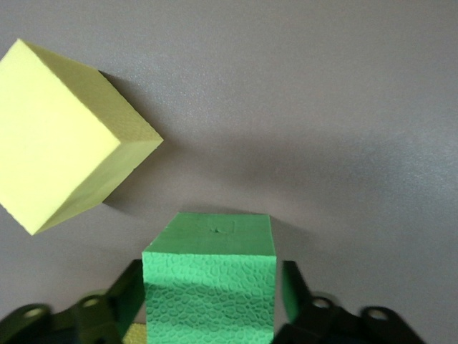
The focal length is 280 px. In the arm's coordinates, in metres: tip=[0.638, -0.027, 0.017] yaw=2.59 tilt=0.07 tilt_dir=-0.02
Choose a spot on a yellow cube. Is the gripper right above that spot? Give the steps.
Yellow cube: at (61, 135)
Where the gripper would land: (213, 280)
Error right in the picture: about -0.059 m
Error up in the picture: about 0.086 m
Picture right, in the arm's axes = (cos(yaw), sin(yaw)) = (cos(2.59), sin(2.59)) = (-0.852, 0.524)
Picture up, in the arm's axes = (-sin(yaw), cos(yaw)) = (-0.524, -0.852)
Move = error right * picture right + error up * picture up = -0.059 * (-0.852, 0.524) + 0.086 * (-0.524, -0.852) = (0.005, -0.104) m
New position = tip + move = (0.638, -0.027) + (0.005, -0.104) = (0.643, -0.131) m
Length of the move = sqrt(0.005^2 + (-0.104)^2) = 0.104 m
Lined up (within 0.02 m)? 0.104 >= 0.02, so no
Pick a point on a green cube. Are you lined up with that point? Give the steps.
Green cube: at (210, 280)
Where the gripper would land: (213, 280)
Error right in the picture: about 0.004 m
Error up in the picture: about 0.020 m
Picture right, in the arm's axes = (cos(yaw), sin(yaw)) = (cos(2.59), sin(2.59)) = (-0.852, 0.524)
Picture up, in the arm's axes = (-sin(yaw), cos(yaw)) = (-0.524, -0.852)
Move = error right * picture right + error up * picture up = 0.004 * (-0.852, 0.524) + 0.020 * (-0.524, -0.852) = (-0.014, -0.015) m
New position = tip + move = (0.638, -0.027) + (-0.014, -0.015) = (0.624, -0.042) m
Length of the move = sqrt((-0.014)^2 + (-0.015)^2) = 0.021 m
Lined up (within 0.02 m)? 0.021 >= 0.02, so no
